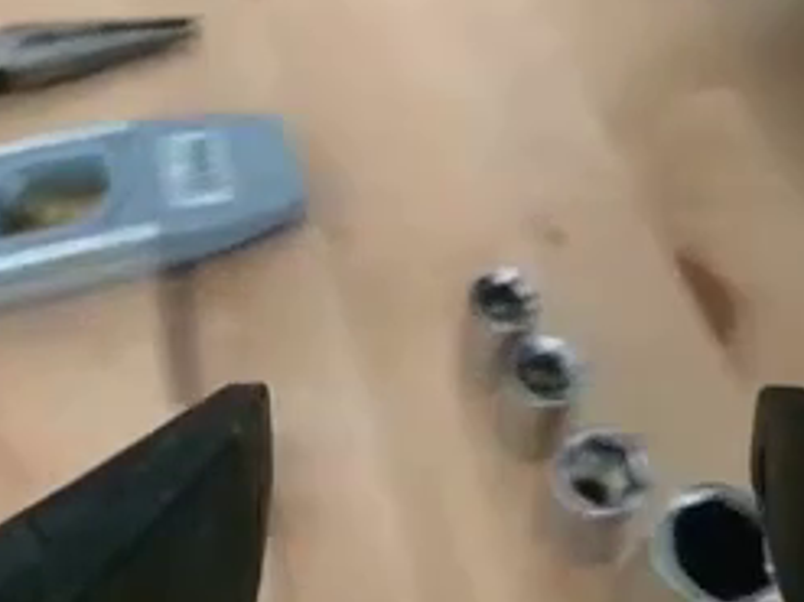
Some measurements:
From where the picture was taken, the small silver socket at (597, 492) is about 21.2 cm away.
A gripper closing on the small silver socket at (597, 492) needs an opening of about 1.8 cm.
